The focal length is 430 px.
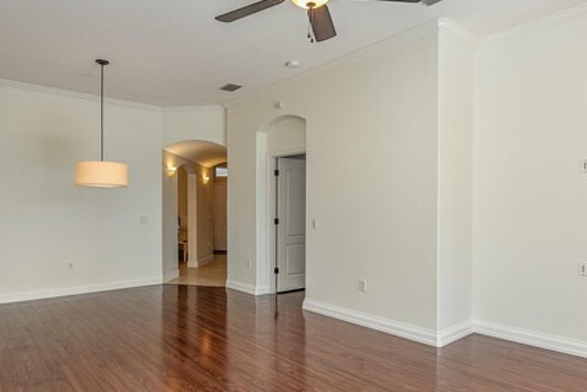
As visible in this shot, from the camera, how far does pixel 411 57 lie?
441 cm

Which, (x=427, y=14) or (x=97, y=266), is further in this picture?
(x=97, y=266)

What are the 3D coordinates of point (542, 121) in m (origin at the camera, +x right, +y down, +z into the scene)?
(2.34, -0.70, 4.15)

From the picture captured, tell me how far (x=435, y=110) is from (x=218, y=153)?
536 centimetres

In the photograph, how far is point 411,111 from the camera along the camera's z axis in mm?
4410

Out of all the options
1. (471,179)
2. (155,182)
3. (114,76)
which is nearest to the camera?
(471,179)

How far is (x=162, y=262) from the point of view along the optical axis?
24.1 feet

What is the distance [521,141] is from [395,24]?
1684 millimetres

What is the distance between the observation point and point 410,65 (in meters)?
4.43

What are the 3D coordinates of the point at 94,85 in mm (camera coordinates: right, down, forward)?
(-2806, -1557, 5961)

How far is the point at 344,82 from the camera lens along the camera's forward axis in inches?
201

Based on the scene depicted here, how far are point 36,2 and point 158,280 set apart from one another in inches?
188

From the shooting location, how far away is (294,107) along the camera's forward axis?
19.0 feet

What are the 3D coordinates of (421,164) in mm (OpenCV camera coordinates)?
(1265, -312, 4303)

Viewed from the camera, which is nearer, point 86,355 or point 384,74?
point 86,355

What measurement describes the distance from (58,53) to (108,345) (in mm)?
3243

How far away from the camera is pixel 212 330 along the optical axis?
14.9 feet

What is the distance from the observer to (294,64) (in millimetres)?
5313

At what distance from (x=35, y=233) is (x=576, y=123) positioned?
6.68m

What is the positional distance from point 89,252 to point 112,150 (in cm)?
167

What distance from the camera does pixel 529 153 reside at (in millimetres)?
4238

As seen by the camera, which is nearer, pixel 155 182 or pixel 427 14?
pixel 427 14

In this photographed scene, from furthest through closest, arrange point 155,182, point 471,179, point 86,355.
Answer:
1. point 155,182
2. point 471,179
3. point 86,355
